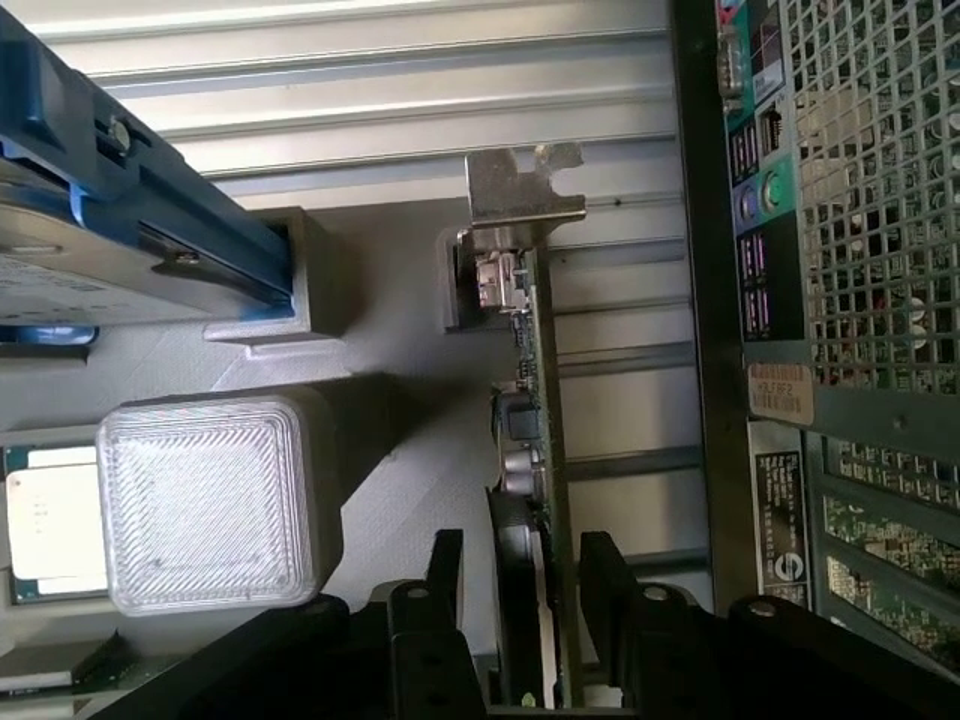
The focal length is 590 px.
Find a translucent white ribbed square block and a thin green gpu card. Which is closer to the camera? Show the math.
Translucent white ribbed square block: pixel (210, 504), depth ≈ 7.5 cm
Thin green gpu card: pixel (539, 375), depth ≈ 13.8 cm
Compare the depths: 7.5 < 13.8
Closer to the camera: translucent white ribbed square block
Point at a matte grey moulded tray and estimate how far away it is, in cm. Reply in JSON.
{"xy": [398, 323], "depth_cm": 21.8}
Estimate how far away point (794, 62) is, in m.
0.162
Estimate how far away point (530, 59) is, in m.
0.222
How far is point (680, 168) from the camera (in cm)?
22.2
